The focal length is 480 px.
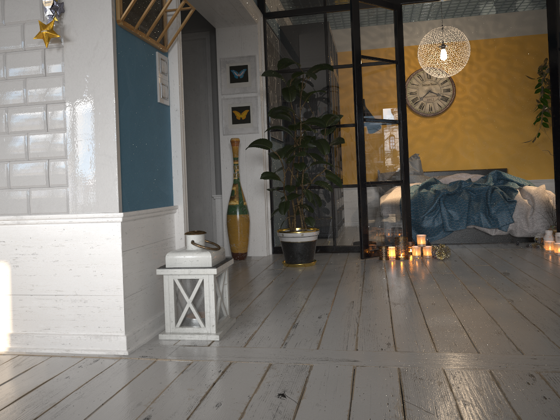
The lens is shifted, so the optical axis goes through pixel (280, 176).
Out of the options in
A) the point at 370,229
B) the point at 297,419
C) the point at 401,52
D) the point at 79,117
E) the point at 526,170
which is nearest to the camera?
the point at 297,419

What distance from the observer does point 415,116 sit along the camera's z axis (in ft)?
23.2

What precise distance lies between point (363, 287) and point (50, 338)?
1.84m

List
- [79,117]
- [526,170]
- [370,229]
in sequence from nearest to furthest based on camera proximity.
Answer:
1. [79,117]
2. [370,229]
3. [526,170]

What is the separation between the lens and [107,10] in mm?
2036

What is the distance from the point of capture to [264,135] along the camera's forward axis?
185 inches

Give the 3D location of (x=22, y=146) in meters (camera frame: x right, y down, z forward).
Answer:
(-1.12, -0.13, 2.11)

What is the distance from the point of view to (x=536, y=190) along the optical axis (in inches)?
191

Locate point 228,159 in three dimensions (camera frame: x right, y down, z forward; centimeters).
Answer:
(-50, -16, 470)

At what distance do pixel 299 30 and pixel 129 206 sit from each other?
315cm

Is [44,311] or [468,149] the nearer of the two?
[44,311]

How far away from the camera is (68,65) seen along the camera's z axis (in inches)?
81.5

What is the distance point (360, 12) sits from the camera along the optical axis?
424 cm

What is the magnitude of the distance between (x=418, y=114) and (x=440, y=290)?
451cm

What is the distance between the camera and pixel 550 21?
4.29 m

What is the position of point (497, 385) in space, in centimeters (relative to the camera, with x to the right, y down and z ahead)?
(72, 69, 159)

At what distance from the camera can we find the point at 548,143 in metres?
6.74

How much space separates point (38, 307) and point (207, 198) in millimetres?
3028

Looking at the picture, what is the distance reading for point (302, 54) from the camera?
4722 mm

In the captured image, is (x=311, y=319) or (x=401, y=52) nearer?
(x=311, y=319)

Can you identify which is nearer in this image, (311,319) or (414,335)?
(414,335)

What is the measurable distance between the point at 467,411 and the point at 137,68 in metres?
1.90

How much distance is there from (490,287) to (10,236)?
8.67ft
